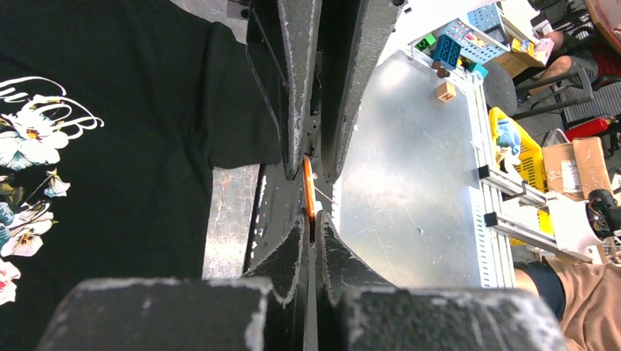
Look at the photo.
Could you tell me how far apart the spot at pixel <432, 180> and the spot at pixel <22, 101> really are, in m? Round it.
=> 0.61 meters or so.
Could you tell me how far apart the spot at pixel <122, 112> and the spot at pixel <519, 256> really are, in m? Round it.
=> 0.93 meters or so.
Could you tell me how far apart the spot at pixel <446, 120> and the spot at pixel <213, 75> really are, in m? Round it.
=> 0.53 meters or so.
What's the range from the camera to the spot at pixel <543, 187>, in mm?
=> Close to 1227 millimeters.
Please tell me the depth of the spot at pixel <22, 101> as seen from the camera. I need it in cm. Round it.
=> Roughly 33 centimeters.
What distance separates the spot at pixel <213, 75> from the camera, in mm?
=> Its depth is about 445 millimeters.
